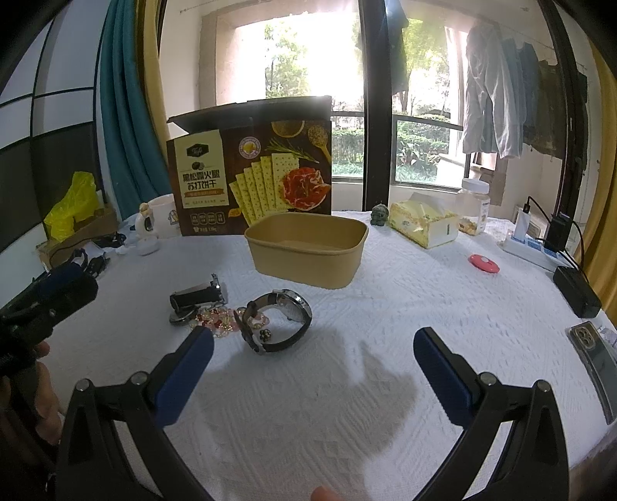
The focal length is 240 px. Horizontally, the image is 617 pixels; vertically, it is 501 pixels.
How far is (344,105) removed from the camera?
72.75 inches

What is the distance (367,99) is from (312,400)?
66.5 centimetres

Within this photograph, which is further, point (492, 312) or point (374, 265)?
point (374, 265)

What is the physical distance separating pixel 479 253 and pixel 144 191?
883 millimetres

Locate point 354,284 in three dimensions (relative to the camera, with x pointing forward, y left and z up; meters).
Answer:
(0.302, -0.055, -0.034)

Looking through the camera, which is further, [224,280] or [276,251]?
[224,280]

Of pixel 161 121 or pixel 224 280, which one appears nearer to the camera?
pixel 224 280

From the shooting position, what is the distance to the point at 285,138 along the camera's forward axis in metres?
0.361

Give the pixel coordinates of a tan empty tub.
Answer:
[307, 249]

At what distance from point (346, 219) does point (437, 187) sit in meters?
2.038

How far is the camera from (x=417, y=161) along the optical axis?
191.5cm

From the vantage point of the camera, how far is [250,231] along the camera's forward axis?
331 millimetres

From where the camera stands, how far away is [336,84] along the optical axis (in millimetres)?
1763

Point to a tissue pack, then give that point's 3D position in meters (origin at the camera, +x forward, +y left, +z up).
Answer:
(422, 224), at (0.375, -0.192, 0.058)

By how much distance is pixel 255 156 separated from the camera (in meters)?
0.377

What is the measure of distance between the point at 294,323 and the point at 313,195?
247 mm

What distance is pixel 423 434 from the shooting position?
0.408 ft

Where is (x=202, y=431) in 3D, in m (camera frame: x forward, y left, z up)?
(0.133, 0.085, -0.136)

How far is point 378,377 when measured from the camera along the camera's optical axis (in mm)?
178
